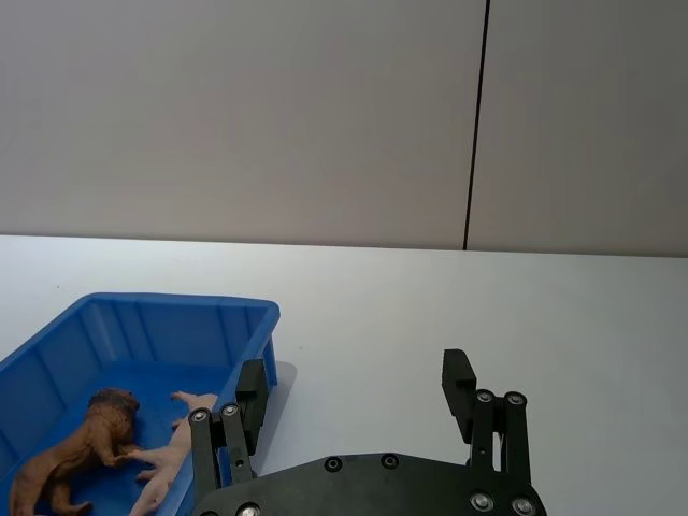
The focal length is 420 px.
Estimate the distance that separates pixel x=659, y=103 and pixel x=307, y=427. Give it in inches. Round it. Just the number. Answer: 19
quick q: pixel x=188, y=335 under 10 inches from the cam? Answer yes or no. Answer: No
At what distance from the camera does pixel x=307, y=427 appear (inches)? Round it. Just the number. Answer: 13
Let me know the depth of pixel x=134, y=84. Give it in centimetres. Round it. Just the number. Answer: 53
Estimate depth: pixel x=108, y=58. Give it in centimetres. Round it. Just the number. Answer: 52
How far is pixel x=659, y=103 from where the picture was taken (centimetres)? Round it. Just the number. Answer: 45
